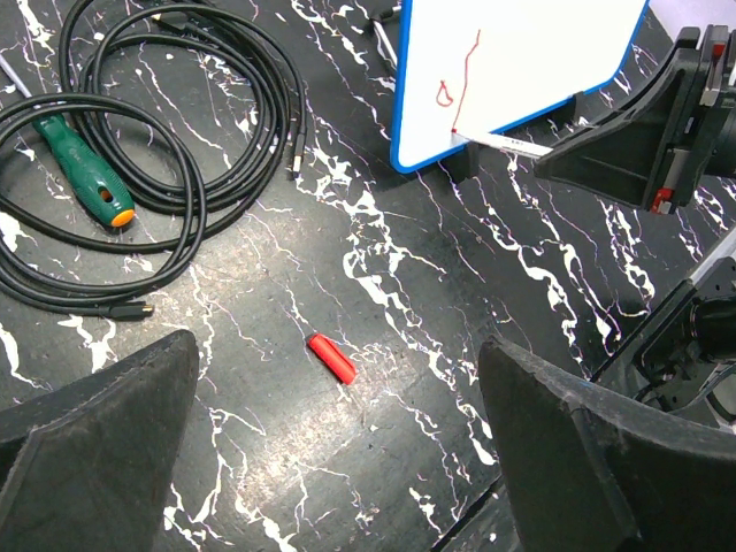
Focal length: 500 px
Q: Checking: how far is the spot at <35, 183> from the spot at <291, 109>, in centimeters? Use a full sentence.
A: distance from the spot at <35, 183> to the spot at <291, 109> is roughly 19.0 cm
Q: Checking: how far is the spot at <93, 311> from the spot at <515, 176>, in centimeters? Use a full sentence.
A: distance from the spot at <93, 311> to the spot at <515, 176> is roughly 37.3 cm
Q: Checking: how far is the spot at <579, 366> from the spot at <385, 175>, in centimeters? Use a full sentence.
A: distance from the spot at <579, 366> to the spot at <385, 175> is roughly 24.4 cm
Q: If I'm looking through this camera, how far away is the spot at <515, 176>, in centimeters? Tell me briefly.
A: The spot at <515, 176> is at a depth of 47.4 cm.
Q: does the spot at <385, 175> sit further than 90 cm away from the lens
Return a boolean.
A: False
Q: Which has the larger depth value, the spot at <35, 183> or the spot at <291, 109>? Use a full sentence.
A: From the camera's viewpoint, the farther of the spot at <35, 183> and the spot at <291, 109> is the spot at <291, 109>.
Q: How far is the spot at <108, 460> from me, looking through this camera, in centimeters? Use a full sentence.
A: In this image, the depth of the spot at <108, 460> is roughly 9.0 cm.
